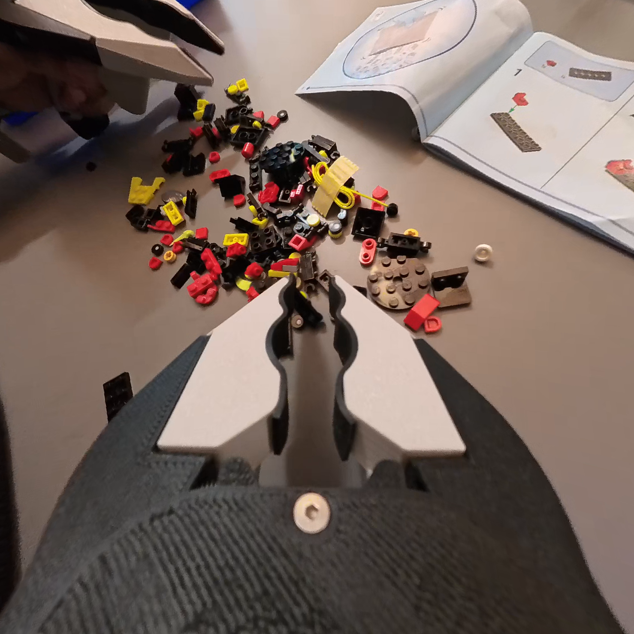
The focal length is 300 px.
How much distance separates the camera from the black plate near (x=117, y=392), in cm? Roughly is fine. 18 centimeters.
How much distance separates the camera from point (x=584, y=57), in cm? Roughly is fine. 17 centimeters.
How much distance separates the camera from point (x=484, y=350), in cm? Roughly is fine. 14 centimeters.
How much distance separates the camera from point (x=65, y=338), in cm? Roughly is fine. 21 centimeters.
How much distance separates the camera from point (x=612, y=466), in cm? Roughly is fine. 12 centimeters.
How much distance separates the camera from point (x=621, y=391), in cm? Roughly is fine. 12 centimeters.
